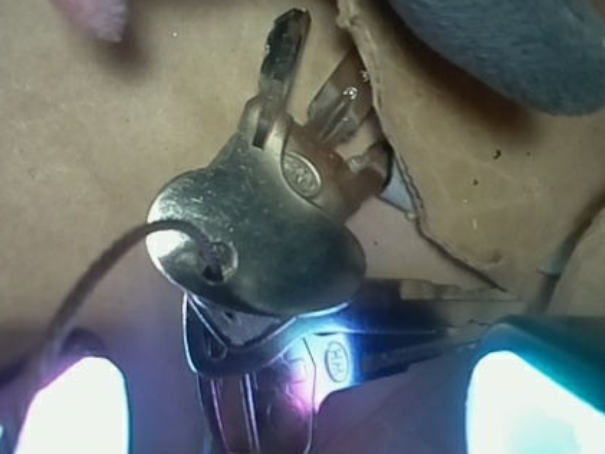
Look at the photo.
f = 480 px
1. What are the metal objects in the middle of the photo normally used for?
They are normally used for opening and closing locks.
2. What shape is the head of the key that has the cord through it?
It is a wide, rounded oval.
3. Measure pixel <259, 249> to the silver keys at <278, 257>, straight line. Use m.
Approx. 0.003 meters
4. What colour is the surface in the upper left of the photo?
It is tan.
